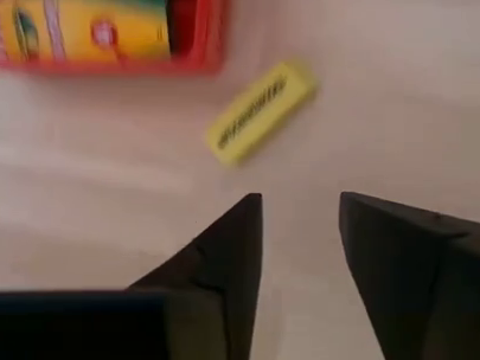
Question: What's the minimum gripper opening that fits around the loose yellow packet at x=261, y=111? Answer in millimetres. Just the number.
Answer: 24

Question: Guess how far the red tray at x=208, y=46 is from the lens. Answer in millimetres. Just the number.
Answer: 177

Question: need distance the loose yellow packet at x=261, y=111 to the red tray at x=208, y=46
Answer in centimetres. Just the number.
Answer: 3.9

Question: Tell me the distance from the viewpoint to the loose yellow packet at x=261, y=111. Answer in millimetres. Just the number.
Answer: 183

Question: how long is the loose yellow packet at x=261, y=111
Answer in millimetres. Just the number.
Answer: 61

